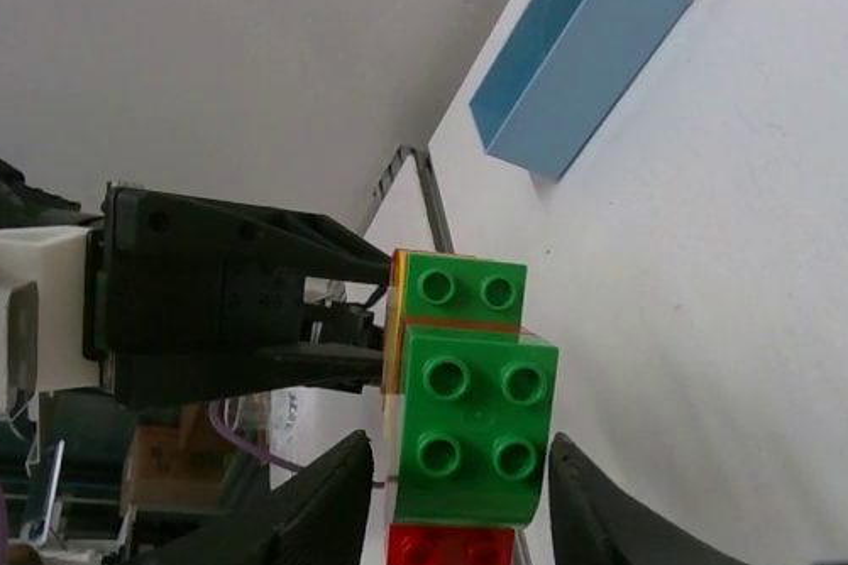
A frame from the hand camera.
Query: Do you think the green brick @ column 478, row 386 or the light blue box is closer to the camera?
Result: green brick
Query: How broad is the green brick @ column 478, row 386 (centimeters)? Just the number.
Result: 3.0
